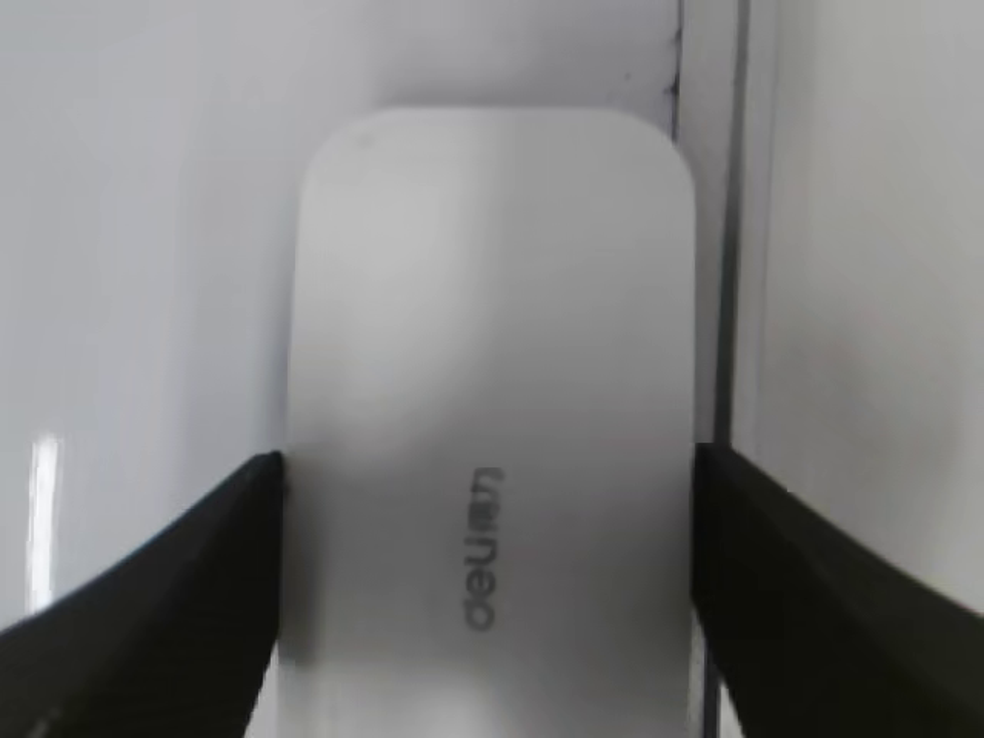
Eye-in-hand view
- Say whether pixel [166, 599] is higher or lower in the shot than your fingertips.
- Lower.
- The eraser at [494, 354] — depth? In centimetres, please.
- 11cm.
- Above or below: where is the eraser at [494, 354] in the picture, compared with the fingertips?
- Above.
